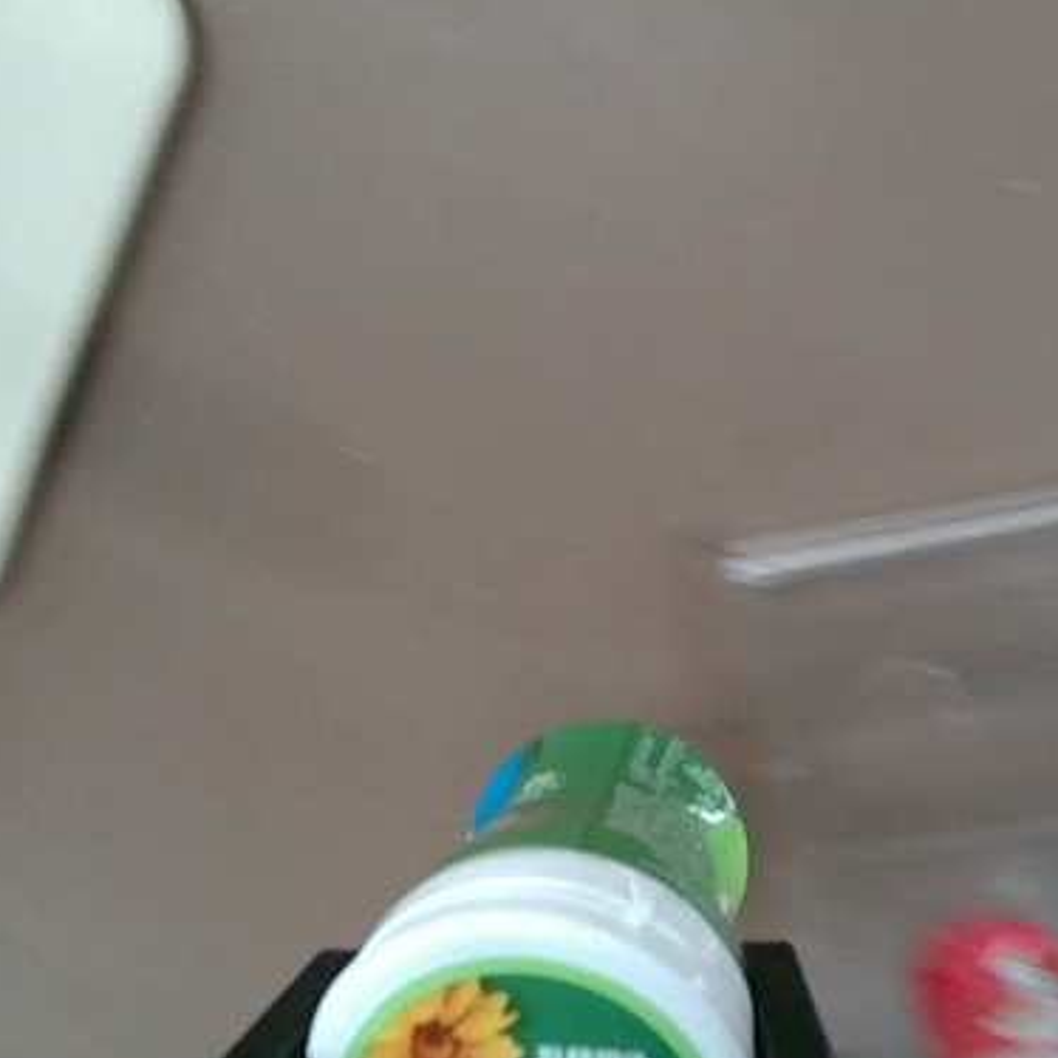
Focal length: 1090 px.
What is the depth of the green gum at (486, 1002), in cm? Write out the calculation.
Actual span ≈ 4.9 cm
Edges: (321, 1002), (751, 1002)
Apparent span = 751 - 321 = 430 px
Depth = focal length · actual span / apparent span = 1090 · 4.9 / 430 = 12.4 cm
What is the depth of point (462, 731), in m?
0.434
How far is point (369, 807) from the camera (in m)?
0.449
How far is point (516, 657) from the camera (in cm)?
42.3
